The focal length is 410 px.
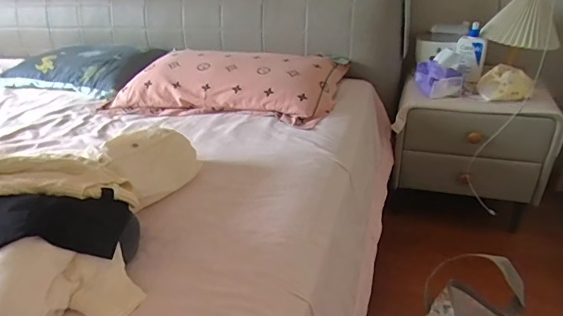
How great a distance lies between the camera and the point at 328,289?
0.706 meters

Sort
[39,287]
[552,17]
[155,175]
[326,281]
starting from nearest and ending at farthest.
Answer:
[39,287] < [326,281] < [155,175] < [552,17]

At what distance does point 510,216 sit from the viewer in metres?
1.266

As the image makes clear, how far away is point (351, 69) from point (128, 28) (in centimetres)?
86.9

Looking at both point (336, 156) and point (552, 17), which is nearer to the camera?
point (336, 156)

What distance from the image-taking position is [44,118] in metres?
1.157

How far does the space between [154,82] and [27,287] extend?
815 millimetres

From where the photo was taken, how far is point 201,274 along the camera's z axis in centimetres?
62.8

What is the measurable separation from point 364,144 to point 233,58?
0.484m

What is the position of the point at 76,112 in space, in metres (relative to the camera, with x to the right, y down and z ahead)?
(-0.605, -0.134, 1.199)

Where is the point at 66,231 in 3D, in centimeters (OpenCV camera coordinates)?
(-29.3, 10.1, 55.4)

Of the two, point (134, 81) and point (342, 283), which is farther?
point (134, 81)

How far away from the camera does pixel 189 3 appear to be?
1.475 metres

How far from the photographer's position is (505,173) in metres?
1.209

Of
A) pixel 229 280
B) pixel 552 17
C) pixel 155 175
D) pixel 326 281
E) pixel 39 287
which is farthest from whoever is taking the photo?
pixel 552 17

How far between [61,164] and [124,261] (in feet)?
0.614

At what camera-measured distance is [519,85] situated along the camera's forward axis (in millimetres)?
1107

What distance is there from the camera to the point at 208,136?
1070mm

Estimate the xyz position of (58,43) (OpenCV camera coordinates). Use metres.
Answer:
(-0.932, -0.479, 1.698)

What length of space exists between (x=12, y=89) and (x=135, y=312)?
3.883 ft

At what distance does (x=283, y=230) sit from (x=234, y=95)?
556 millimetres

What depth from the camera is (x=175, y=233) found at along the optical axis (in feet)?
2.317

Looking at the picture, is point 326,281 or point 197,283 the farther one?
point 326,281
